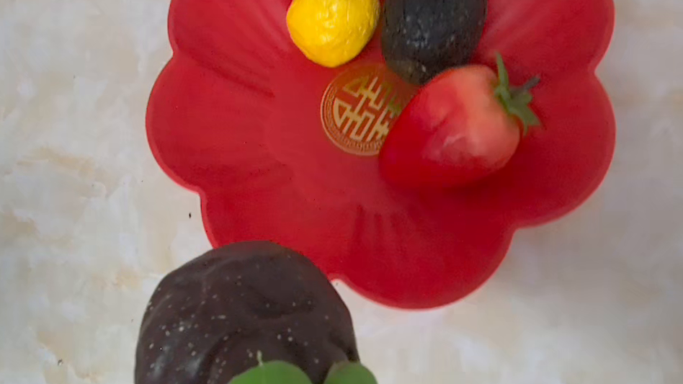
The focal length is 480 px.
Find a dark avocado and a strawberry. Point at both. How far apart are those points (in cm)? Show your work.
Dark avocado: pixel (436, 0), depth ≈ 26.1 cm
Strawberry: pixel (455, 135), depth ≈ 24.9 cm
Difference across the image ≈ 7.0 cm
Depth difference = 26.1 - 24.9 = 1.2 cm
Straight-line distance = √(difference across the image² + depth difference²) = √(7.0² + 1.2²) = 7.1 cm
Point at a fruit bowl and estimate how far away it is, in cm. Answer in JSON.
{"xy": [268, 129], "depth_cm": 32.0}
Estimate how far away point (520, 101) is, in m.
0.258
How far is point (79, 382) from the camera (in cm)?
30.6
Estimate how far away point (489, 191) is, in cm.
26.5
